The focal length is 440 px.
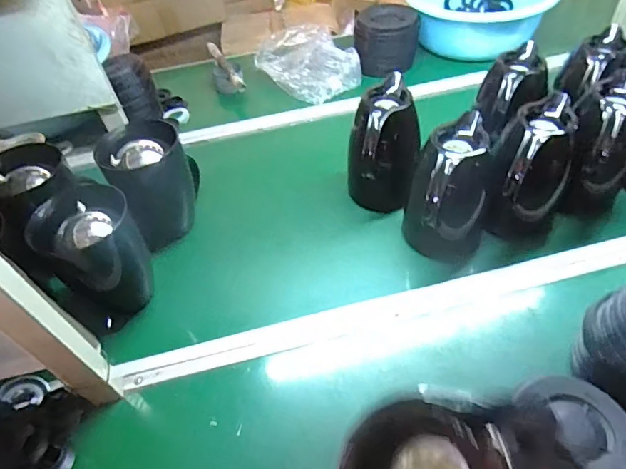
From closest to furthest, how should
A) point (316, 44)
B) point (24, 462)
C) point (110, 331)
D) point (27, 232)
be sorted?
point (24, 462), point (27, 232), point (110, 331), point (316, 44)

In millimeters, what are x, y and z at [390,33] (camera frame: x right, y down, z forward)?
(190, -492, 1066)

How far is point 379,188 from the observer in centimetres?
75.7

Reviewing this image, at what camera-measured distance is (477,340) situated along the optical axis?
2.031ft

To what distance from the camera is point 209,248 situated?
77.2cm

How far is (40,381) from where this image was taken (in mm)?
611

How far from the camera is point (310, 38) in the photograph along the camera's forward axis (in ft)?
3.783

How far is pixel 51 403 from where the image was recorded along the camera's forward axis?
1.923 feet

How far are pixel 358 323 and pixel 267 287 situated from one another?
0.183 metres

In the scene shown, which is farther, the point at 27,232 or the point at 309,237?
the point at 309,237

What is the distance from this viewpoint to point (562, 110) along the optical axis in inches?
24.98

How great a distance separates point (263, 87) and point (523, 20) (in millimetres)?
675

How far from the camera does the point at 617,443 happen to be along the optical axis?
42.6 centimetres

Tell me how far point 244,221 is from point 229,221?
1.13 inches

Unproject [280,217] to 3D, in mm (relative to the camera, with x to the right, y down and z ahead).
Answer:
(-62, -33, 826)

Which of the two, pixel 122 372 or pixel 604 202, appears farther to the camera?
pixel 604 202

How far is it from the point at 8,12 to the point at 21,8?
0.067 feet

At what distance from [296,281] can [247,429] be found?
10.03 inches

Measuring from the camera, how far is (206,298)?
0.748m

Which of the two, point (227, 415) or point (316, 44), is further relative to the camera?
point (316, 44)

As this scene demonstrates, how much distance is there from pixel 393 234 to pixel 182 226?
0.371 m

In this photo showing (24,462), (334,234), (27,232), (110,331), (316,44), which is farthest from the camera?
(316,44)

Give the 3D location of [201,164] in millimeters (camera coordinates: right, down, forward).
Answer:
(-231, -145, 900)
